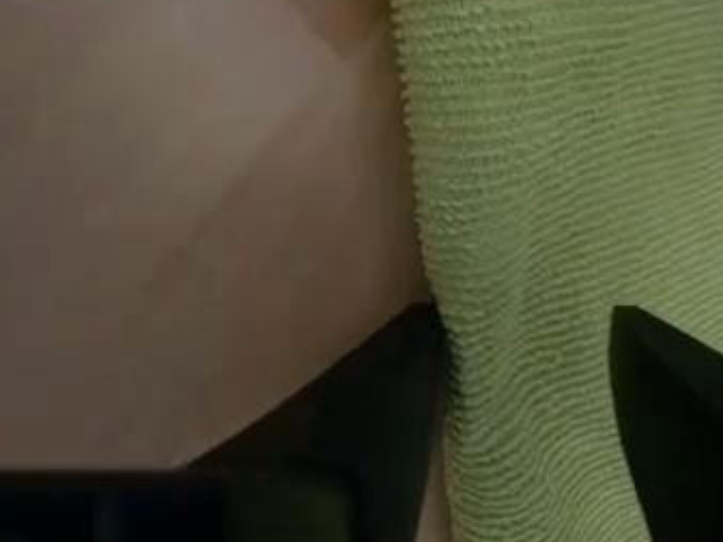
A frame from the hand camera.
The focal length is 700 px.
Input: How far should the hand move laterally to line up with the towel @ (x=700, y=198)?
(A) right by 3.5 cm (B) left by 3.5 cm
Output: A
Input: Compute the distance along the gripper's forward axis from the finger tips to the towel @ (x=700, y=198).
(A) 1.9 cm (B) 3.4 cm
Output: B
